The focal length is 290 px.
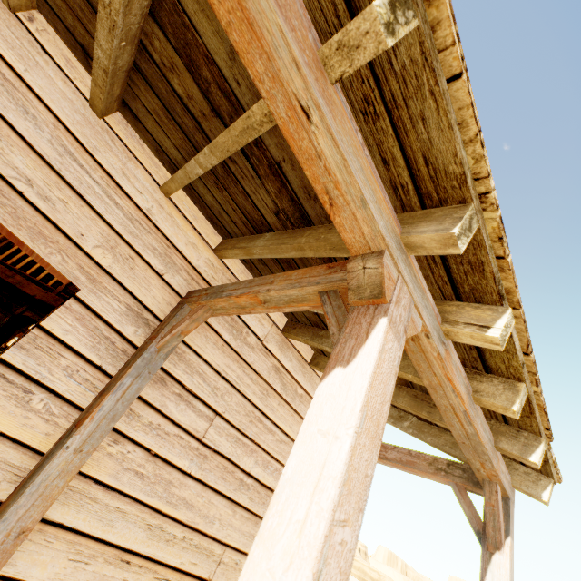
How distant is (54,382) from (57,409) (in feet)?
0.57

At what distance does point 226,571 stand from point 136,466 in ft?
4.59

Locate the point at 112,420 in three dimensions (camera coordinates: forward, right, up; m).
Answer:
(1.93, -1.18, -0.86)

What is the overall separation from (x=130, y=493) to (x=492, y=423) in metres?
2.71

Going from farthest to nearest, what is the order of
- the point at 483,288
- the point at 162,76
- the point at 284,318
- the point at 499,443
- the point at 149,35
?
the point at 284,318
the point at 499,443
the point at 162,76
the point at 149,35
the point at 483,288

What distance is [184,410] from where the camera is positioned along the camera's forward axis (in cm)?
246

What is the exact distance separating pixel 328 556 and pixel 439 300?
1.30 metres

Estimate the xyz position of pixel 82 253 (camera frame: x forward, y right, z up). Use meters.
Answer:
(2.04, -1.46, 0.26)

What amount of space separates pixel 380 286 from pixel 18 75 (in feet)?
8.67

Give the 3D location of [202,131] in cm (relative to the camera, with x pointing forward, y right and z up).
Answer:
(182, -55, 100)

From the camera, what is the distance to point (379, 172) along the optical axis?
1.25 metres

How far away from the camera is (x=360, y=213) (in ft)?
3.48

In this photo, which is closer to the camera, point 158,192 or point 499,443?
point 499,443

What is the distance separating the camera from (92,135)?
7.10ft

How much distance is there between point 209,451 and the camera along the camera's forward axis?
8.48ft

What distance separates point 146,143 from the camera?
2.43m

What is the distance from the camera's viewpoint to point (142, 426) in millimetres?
2207

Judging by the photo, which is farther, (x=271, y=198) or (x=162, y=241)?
(x=162, y=241)

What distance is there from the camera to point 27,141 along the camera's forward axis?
1.89m

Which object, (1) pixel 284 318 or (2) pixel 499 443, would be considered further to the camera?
(1) pixel 284 318

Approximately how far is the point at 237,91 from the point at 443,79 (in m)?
0.95

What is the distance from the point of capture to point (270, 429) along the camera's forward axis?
10.2 ft

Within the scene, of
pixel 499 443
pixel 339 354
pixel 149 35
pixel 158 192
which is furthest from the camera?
pixel 158 192
